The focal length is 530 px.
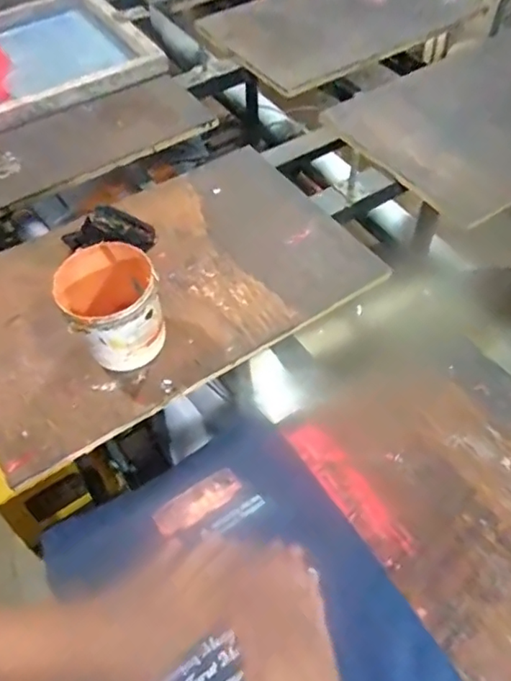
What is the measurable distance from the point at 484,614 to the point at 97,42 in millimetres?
1423

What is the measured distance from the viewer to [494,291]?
1463mm

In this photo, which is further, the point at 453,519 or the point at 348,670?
the point at 453,519

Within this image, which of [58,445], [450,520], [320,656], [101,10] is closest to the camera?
[320,656]

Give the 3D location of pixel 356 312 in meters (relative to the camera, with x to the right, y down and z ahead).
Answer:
(0.278, -0.078, 1.471)

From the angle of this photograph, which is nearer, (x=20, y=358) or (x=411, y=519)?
(x=411, y=519)

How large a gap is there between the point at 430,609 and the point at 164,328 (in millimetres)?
460

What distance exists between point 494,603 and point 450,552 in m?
0.060

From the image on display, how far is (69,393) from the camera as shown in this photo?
2.348 feet

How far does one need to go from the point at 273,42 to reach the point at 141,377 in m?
0.958

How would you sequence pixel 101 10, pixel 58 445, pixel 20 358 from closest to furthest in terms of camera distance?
1. pixel 58 445
2. pixel 20 358
3. pixel 101 10

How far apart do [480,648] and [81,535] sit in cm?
43.6

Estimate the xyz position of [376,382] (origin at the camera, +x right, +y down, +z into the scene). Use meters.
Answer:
(0.160, 0.056, 0.707)

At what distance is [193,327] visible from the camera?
0.765m

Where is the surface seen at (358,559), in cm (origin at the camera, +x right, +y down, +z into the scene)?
(11.1, 23.6, 57.6)

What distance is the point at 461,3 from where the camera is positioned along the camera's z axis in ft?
4.647

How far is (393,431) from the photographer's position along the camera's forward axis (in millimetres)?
660

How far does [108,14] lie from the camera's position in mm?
1330

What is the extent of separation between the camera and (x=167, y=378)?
718 mm

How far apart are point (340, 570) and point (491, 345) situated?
108.3 centimetres

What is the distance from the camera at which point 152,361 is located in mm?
734

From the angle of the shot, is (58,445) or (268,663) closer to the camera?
(268,663)

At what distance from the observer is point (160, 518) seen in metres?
0.612
